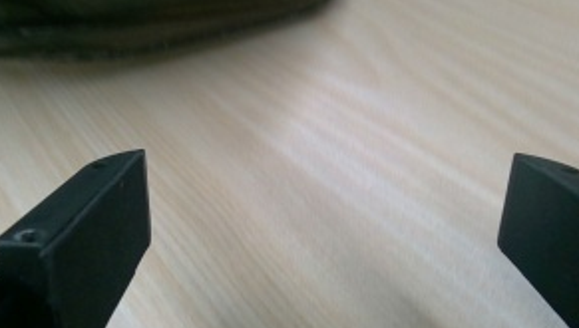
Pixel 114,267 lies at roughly 3 inches from the camera.
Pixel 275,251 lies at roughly 5 inches from the camera.
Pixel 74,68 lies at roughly 7 inches from the camera.
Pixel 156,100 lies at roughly 7 inches from the camera.
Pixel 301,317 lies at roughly 5 inches from the camera.
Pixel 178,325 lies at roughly 5 inches from the camera.
